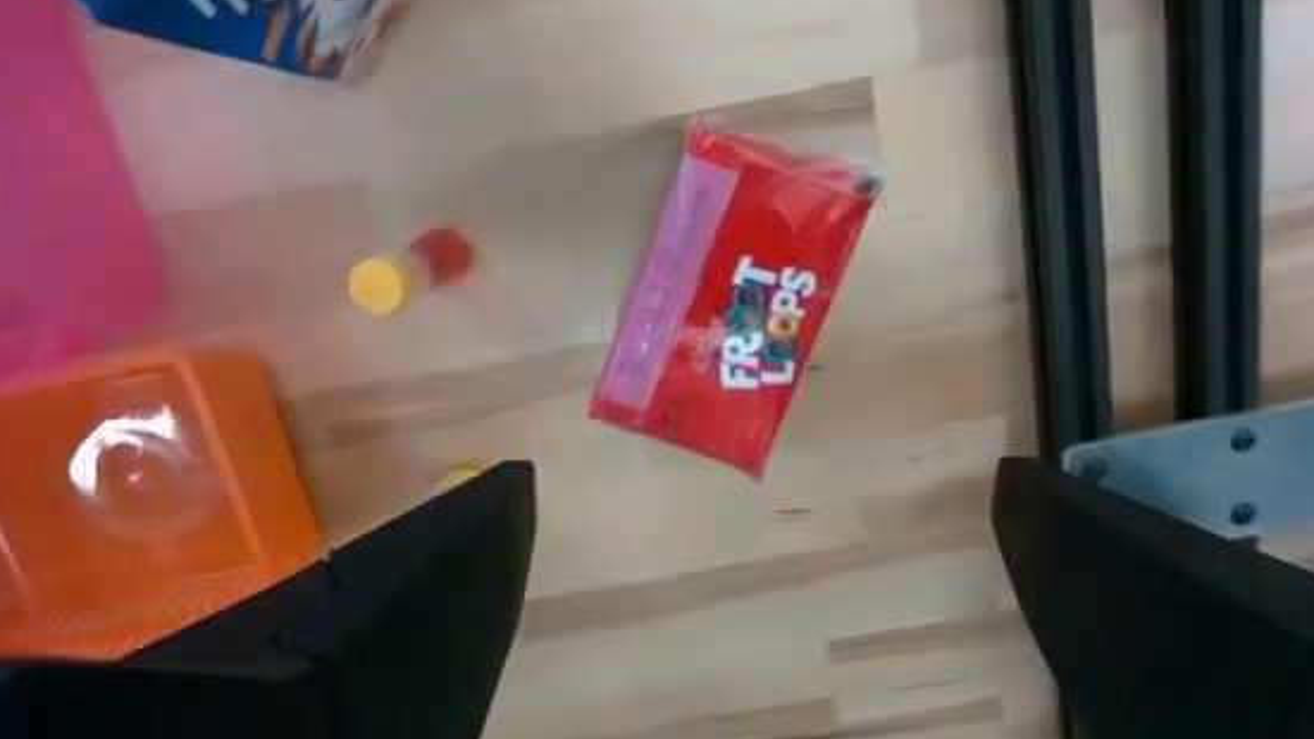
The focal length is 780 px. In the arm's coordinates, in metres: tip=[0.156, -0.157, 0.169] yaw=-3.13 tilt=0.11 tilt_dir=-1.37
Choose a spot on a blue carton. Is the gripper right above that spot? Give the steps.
Blue carton: at (294, 5)
Where the gripper would land: (754, 298)
Gap right in the image ≈ -0.122 m
Gap up in the image ≈ 0.086 m
Image right, in the arm's axes = (cos(yaw), sin(yaw)) = (cos(-3.13), sin(-3.13)) = (-1.000, -0.012)
Image up, in the arm's axes = (-sin(yaw), cos(yaw)) = (0.012, -1.000)
Move = gap right × image right + gap up × image up = -0.122 × (-1.000, -0.012) + 0.086 × (0.012, -1.000) = (0.123, -0.085) m
Goal = tip + move = (0.156, -0.157) + (0.123, -0.085) = (0.279, -0.242) m
Length of the move = √(0.123² + (-0.085)²) = 0.150 m
Lined up (within 0.02 m)? 0.150 ≥ 0.02, so no
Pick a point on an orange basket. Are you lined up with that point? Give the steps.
Orange basket: at (129, 499)
Where the gripper would land: (754, 298)
Gap right in the image ≈ -0.245 m
Gap up in the image ≈ -0.079 m
Image right, in the arm's axes = (cos(yaw), sin(yaw)) = (cos(-3.13), sin(-3.13)) = (-1.000, -0.012)
Image up, in the arm's axes = (-sin(yaw), cos(yaw)) = (0.012, -1.000)
Move = gap right × image right + gap up × image up = -0.245 × (-1.000, -0.012) + (-0.079) × (0.012, -1.000) = (0.244, 0.082) m
Goal = tip + move = (0.156, -0.157) + (0.244, 0.082) = (0.400, -0.075) m
Length of the move = √(0.244² + 0.082²) = 0.257 m
Lined up (within 0.02 m)? 0.257 ≥ 0.02, so no
